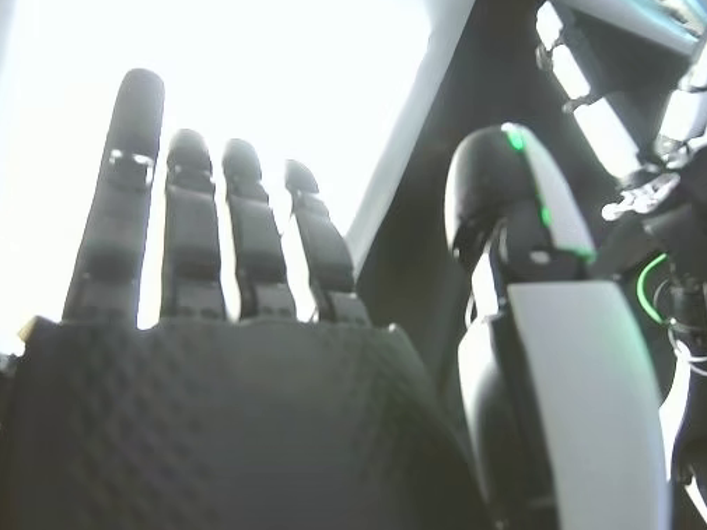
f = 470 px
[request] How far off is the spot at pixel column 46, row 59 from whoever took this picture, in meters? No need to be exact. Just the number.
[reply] 0.34
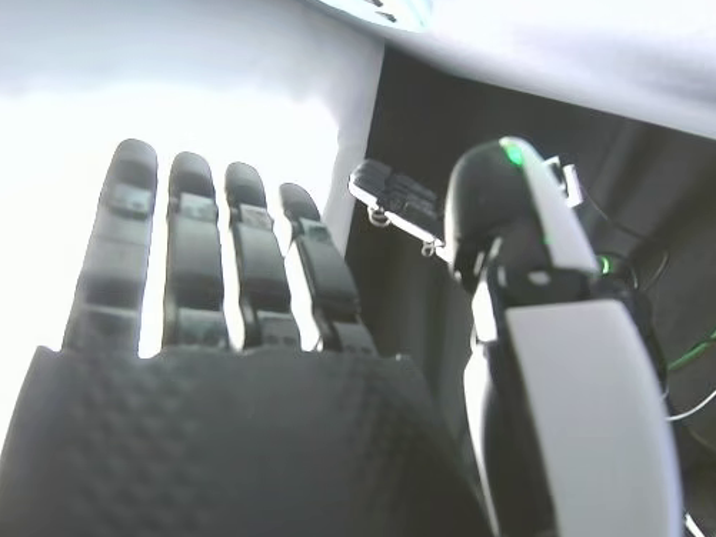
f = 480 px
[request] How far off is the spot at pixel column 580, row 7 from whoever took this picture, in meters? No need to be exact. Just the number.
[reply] 0.27
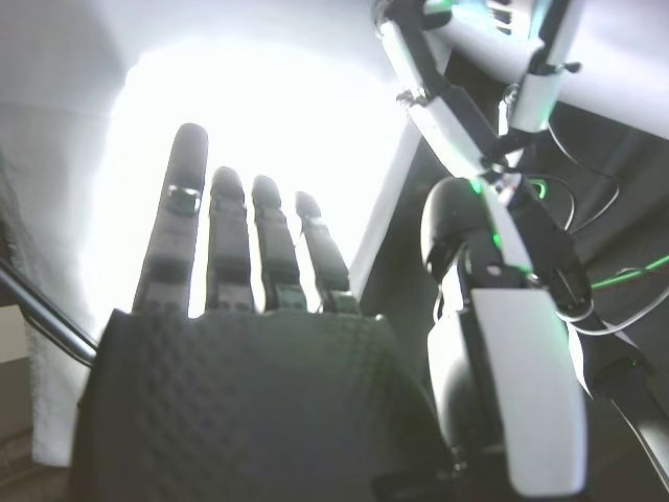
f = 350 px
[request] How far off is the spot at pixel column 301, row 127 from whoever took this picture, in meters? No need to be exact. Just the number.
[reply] 0.49
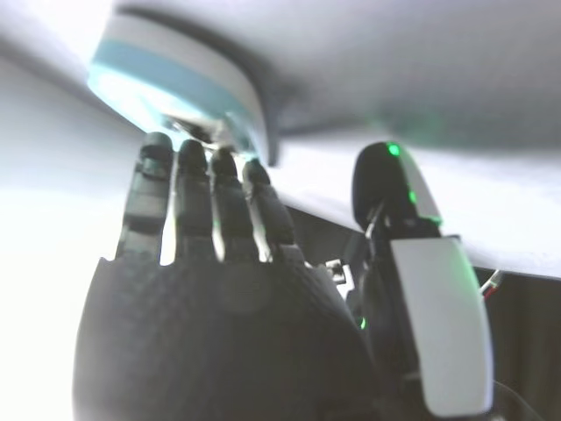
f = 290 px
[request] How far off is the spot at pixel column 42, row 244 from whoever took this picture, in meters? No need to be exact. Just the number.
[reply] 0.32
